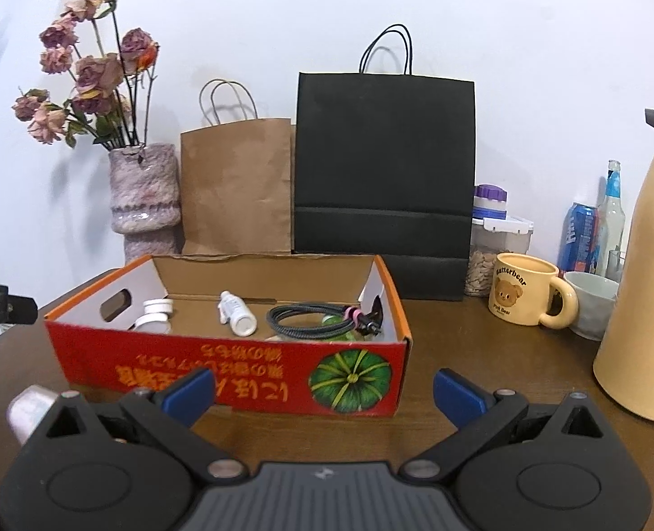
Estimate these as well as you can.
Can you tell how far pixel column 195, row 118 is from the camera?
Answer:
55.9 cm
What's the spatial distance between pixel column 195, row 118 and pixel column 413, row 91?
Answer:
39.7 cm
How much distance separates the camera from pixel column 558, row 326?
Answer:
35.7 cm
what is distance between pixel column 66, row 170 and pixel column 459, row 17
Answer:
91.8 cm
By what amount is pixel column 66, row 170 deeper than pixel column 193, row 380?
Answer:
50.8 cm
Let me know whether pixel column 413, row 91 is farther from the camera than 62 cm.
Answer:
No
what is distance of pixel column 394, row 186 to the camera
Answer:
45.3 cm
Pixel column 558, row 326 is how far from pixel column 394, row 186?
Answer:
29.5 cm
